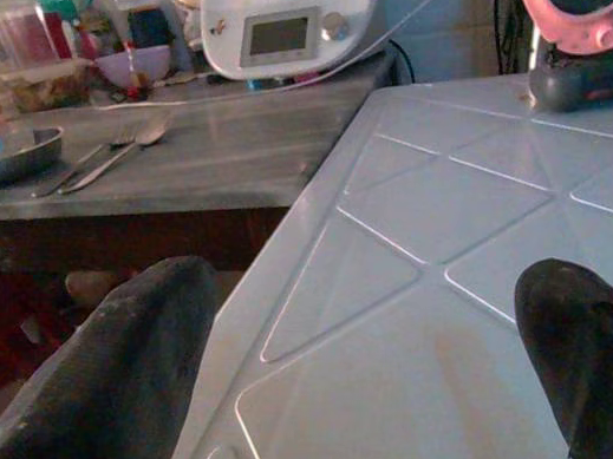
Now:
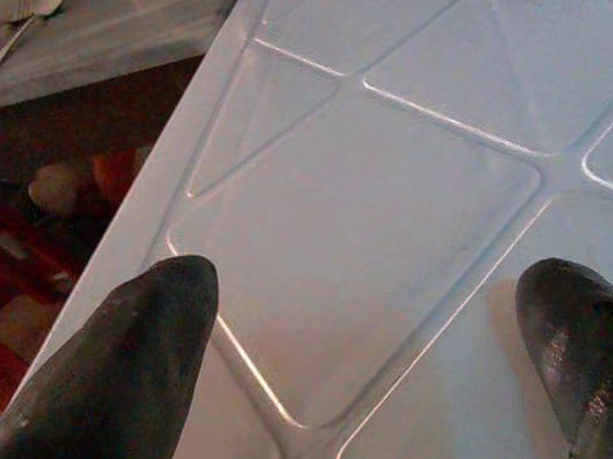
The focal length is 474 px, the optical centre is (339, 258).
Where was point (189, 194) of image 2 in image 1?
[262, 358]
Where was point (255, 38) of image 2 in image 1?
[337, 207]
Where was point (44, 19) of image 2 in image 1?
[141, 148]
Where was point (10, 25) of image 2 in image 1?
[110, 147]
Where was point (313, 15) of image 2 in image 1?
[394, 197]
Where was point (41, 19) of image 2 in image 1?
[140, 147]
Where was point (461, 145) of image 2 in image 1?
hidden
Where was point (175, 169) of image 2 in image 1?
[252, 325]
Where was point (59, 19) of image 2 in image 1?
[155, 149]
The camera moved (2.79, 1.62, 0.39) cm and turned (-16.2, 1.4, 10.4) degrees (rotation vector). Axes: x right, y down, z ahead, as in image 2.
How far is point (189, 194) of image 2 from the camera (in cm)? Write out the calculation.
Same point in image 1: (262, 358)
Lens distortion: small
With the camera's turn undone = (262, 358) rotated by (16.2, -1.4, -10.4) degrees = (259, 236)
Shift in x = 259 - 189 = 70 px
Pixels from centre = 259 - 339 = -80 px
Depth = (focal length · move right - pixels from centre · move ahead) / shift = (474 · 2.79 - (-80) · 0.39) / 70 = (1322.46 - (-31.2)) / 70 = 1353.66 / 70 = 19.3 cm
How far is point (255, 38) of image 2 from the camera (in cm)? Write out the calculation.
Same point in image 1: (337, 207)
Lens distortion: small
With the camera's turn undone = (337, 207) rotated by (16.2, -1.4, -10.4) degrees = (302, 66)
Shift in x = 302 - 255 = 47 px
Pixels from centre = 302 - 339 = -37 px
Depth = (focal length · move right - pixels from centre · move ahead) / shift = (474 · 2.79 - (-37) · 0.39) / 47 = (1322.46 - (-14.43)) / 47 = 1336.89 / 47 = 28.4 cm
